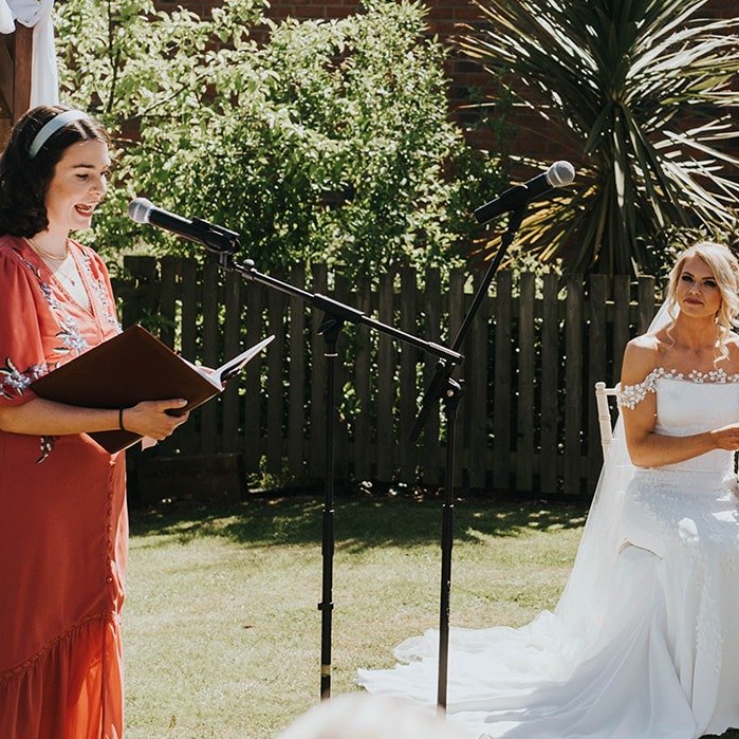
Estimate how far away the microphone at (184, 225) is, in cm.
466.0
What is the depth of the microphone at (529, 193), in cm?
519.5
